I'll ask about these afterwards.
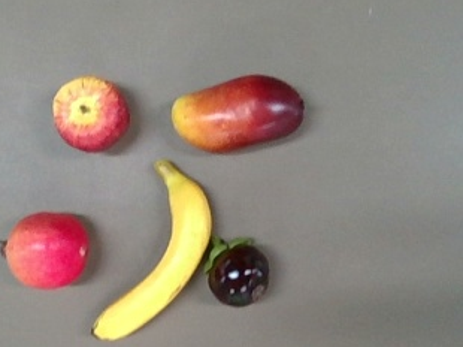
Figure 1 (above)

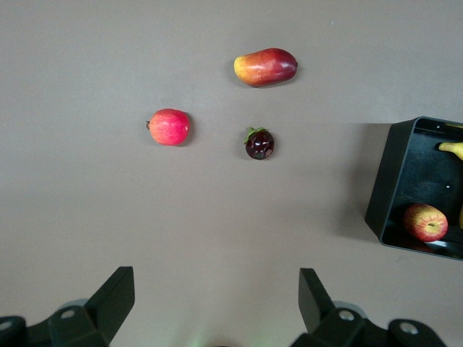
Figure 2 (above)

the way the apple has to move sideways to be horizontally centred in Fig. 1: right.
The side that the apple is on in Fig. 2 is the right.
